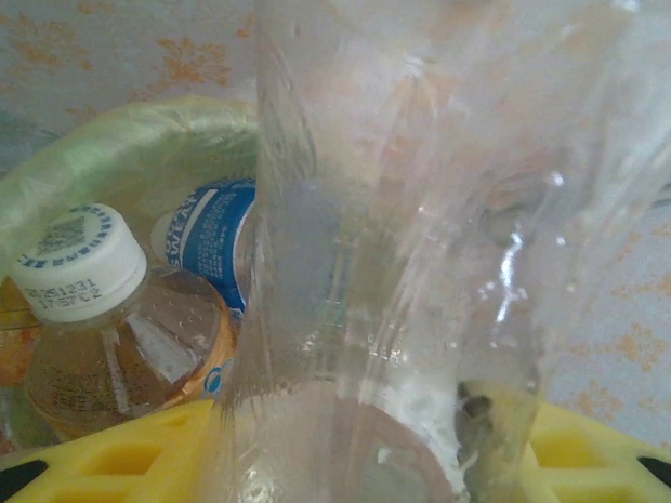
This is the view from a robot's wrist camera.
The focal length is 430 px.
Operator: What's the straight distance from the spot at pixel (645, 308) over to the amber-tinted bottle located at (120, 359), in inches? Return JSON.
Robot: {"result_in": 25.0}
Operator: Camera-to-amber-tinted bottle located at (120, 359) range, in inches? Return JSON.
Robot: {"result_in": 4.7}
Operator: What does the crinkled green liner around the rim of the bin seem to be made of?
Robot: Thin plastic film
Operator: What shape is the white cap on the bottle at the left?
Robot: It is a short cylinder with a round, flat top.
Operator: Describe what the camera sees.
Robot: A yellow gripper is holding a clear, shiny plastic item close to the camera, which blocks much of the view. Behind it, a container lined with a pale green bag holds a bottle with a white cap and another item with a blue and white label. The background surface is pale with an orange floral pattern.
